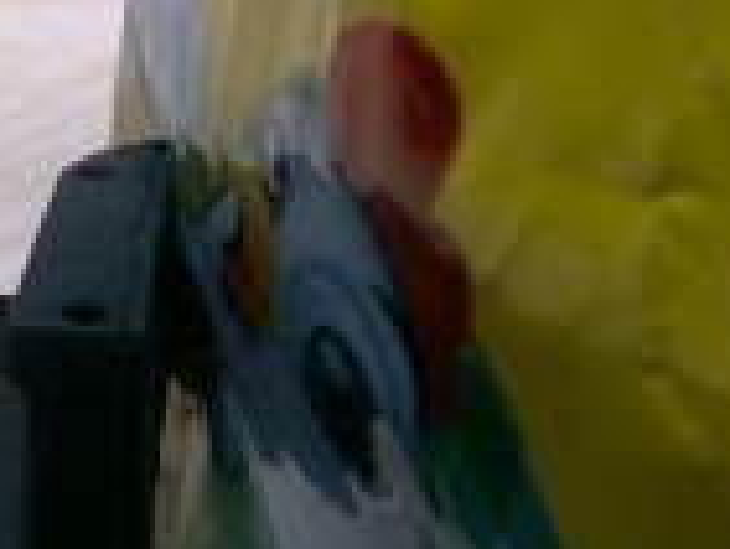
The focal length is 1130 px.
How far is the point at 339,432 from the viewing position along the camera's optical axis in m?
0.07

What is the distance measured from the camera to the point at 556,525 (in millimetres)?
58

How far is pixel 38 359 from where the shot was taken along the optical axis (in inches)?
3.18

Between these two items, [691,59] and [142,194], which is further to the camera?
[142,194]

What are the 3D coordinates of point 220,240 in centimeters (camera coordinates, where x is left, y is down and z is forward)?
(1.2, -0.3, 8.8)

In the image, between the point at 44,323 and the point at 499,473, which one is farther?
the point at 44,323

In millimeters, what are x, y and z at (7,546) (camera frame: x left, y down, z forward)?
(20, 15, 63)

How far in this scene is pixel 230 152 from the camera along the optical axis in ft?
0.28

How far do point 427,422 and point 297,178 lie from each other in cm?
1.9

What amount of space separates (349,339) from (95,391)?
0.02 meters

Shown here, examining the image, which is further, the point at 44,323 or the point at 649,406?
the point at 44,323

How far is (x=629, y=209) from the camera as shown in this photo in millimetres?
53

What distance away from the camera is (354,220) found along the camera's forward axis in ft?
0.22

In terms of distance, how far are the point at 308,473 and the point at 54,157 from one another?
116 millimetres

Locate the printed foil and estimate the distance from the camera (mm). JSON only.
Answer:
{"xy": [701, 266], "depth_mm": 51}

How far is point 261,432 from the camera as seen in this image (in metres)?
0.08

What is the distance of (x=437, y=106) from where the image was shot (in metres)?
0.06
